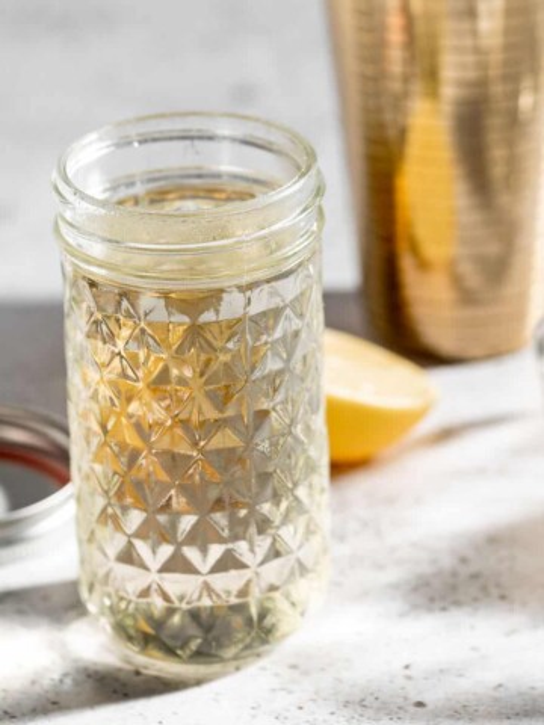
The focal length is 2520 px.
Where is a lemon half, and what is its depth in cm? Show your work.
Location: (369, 396)
Edges: (364, 340), (375, 453)
Apparent size = sqrt((375 - 364)^2 + (453 - 340)^2) = 114 px
Physical size ≈ 3.5 cm
Depth = focal length * physical size / apparent size = 2520 * 3.5 / 114 = 77.4 cm
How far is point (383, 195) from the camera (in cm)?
82.4
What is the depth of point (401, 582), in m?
0.729
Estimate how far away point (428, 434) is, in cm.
80.0
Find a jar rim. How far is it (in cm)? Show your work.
Location: (224, 210)
Edges: (55, 171), (315, 159)
Apparent size = sqrt((315 - 55)^2 + (171 - 159)^2) = 260 px
Physical size ≈ 6.8 cm
Depth = focal length * physical size / apparent size = 2520 * 6.8 / 260 = 65.9 cm
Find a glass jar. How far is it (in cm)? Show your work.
Location: (194, 385)
Edges: (185, 114), (207, 675)
Apparent size = sqrt((207 - 185)^2 + (675 - 114)^2) = 561 px
Physical size ≈ 15.0 cm
Depth = focal length * physical size / apparent size = 2520 * 15.0 / 561 = 67.4 cm
